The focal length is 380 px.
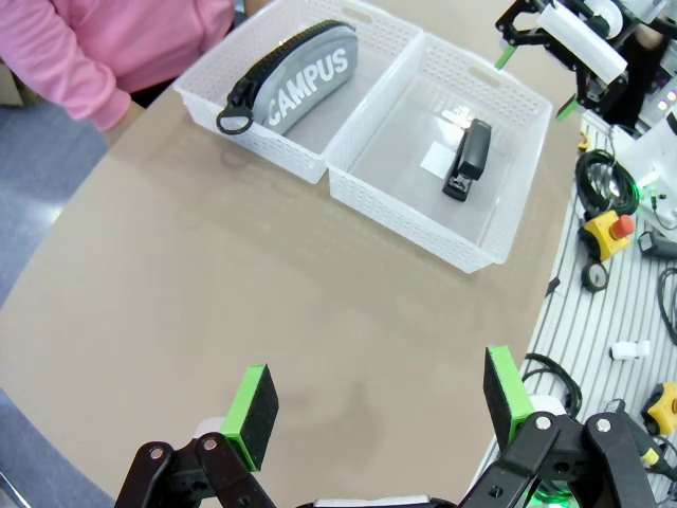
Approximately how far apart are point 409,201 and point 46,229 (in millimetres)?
1584

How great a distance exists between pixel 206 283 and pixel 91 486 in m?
1.270

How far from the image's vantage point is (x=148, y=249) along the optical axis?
16.09 inches

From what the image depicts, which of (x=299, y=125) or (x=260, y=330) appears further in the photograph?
(x=299, y=125)

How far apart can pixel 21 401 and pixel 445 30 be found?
871 mm

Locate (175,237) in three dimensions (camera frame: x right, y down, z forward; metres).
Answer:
(-0.191, -0.027, 0.417)

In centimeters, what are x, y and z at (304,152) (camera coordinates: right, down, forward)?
(-3.7, -11.2, 38.8)

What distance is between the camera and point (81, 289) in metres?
0.383

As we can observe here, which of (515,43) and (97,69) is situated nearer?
(515,43)

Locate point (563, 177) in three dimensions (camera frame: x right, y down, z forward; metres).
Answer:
(0.343, -0.128, 0.513)

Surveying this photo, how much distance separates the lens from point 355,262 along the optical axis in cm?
43.0

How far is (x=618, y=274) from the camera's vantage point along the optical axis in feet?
2.055

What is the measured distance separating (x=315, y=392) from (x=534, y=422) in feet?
1.029

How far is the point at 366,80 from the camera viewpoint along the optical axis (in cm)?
52.3

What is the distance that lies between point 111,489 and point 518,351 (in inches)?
19.44

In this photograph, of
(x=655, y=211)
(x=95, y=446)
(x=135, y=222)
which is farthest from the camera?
(x=655, y=211)

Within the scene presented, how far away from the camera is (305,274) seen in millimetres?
419

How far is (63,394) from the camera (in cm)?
34.0

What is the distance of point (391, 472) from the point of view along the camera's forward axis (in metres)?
0.357

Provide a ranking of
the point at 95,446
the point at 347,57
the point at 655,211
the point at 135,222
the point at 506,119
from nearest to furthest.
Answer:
1. the point at 95,446
2. the point at 135,222
3. the point at 347,57
4. the point at 506,119
5. the point at 655,211

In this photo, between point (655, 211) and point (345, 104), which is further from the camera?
point (655, 211)

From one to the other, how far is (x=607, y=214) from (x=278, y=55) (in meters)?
0.631

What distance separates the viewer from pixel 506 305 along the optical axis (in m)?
0.432
